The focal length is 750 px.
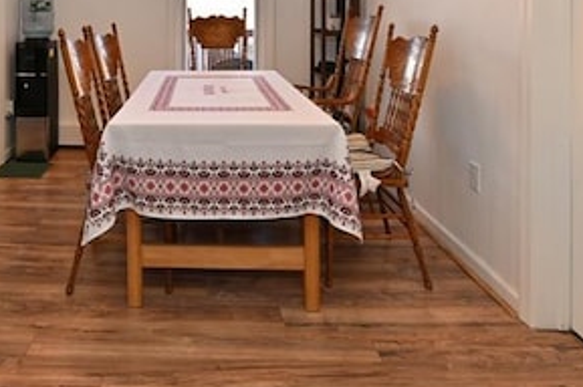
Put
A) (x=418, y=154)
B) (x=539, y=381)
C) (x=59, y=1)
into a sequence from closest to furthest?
(x=539, y=381) → (x=418, y=154) → (x=59, y=1)

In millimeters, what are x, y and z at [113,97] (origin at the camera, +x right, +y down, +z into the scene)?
(-908, -490, 3738)

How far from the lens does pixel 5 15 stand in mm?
5302

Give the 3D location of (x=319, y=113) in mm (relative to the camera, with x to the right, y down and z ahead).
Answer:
(101, -309, 2926)

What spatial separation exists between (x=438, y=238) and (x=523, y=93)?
4.20 ft

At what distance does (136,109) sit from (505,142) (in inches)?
57.2

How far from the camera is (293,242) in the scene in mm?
3711

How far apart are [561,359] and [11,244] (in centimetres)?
242

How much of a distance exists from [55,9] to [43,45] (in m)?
0.61

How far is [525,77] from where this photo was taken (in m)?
2.84

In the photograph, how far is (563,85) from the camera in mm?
2796

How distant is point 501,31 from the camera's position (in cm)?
310

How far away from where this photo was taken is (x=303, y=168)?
8.94 ft

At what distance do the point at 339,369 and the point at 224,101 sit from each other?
1265 millimetres

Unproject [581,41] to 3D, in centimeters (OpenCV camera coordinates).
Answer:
(96, -52, 272)

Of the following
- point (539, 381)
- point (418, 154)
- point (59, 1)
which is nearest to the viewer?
point (539, 381)

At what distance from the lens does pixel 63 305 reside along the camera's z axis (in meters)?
2.86

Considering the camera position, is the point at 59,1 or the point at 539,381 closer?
the point at 539,381

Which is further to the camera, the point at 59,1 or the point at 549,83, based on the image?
the point at 59,1

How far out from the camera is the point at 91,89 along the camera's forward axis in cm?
346

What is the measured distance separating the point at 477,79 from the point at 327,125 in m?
1.02

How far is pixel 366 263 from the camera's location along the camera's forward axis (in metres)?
3.55

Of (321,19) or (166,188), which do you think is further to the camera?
(321,19)
